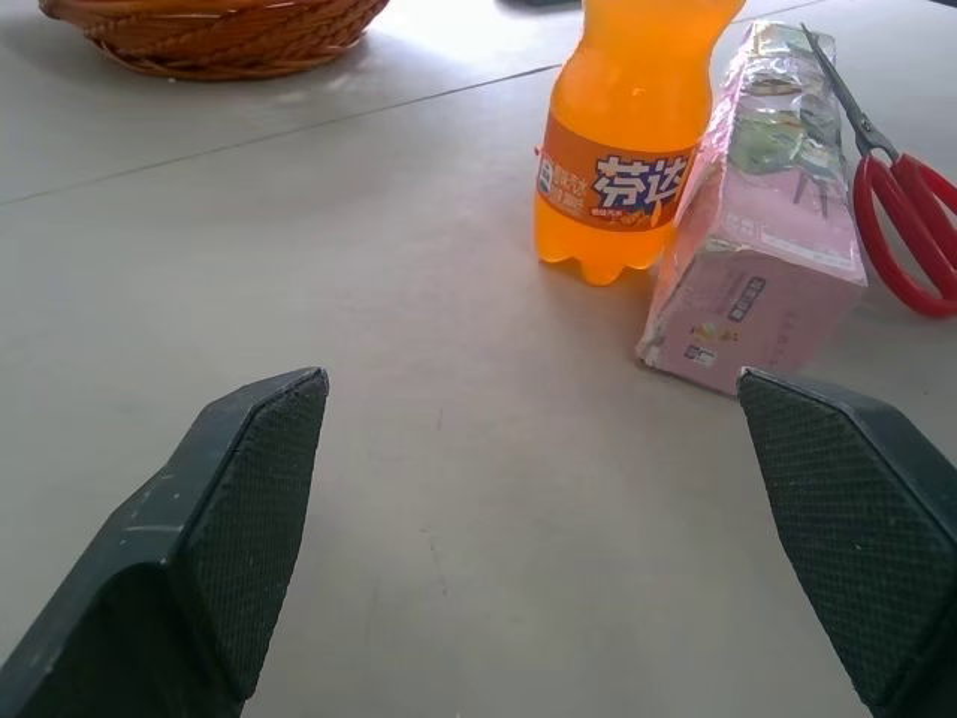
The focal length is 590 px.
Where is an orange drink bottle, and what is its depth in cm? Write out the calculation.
Pixel: (630, 112)
Edges: (551, 106), (694, 150)
Apparent span = sqrt((694 - 551)^2 + (150 - 106)^2) = 150 px
Physical span ≈ 5.2 cm
Distance = focal length * physical span / apparent span = 590 * 5.2 / 150 = 20.5 cm
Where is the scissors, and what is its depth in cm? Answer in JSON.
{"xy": [908, 187], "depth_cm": 23.8}
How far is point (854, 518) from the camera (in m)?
0.070
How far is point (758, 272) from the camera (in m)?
0.171
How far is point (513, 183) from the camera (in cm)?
29.3
